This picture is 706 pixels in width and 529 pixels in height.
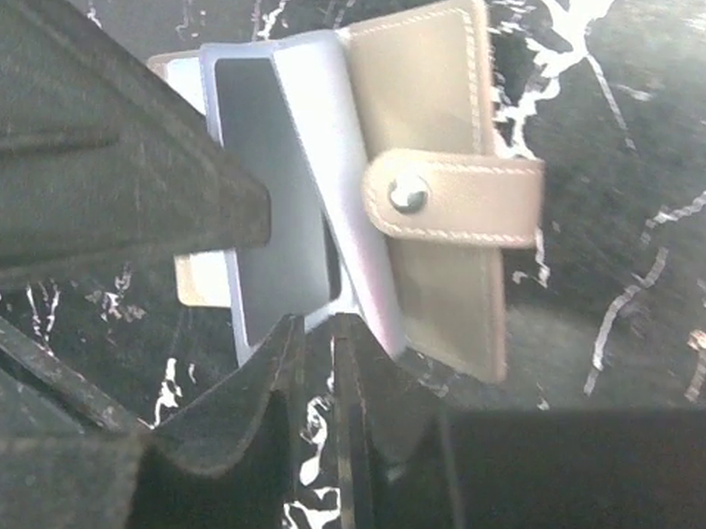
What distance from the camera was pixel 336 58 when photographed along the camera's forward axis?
7.02 inches

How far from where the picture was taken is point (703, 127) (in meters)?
0.18

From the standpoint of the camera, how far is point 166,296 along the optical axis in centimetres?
28.6

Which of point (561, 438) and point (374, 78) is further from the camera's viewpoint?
point (374, 78)

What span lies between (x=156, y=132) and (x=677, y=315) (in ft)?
0.53

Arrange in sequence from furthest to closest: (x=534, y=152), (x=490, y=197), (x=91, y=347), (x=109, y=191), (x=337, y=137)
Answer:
(x=91, y=347) → (x=534, y=152) → (x=337, y=137) → (x=490, y=197) → (x=109, y=191)

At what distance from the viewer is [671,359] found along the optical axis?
20.1cm

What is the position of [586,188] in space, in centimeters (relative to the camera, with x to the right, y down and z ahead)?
(7.2, -2.4, 19.9)

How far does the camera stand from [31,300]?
331 millimetres

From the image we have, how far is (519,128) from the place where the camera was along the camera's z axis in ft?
0.66

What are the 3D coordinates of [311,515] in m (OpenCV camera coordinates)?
(-0.019, 0.109, 0.281)

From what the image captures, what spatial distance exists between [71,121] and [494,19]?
140 mm

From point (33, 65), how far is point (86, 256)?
0.03 meters

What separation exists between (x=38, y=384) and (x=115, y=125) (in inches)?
11.39

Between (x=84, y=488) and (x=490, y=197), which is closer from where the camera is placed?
(x=84, y=488)

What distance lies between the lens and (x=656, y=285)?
0.647 ft

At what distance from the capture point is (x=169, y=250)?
0.12 metres
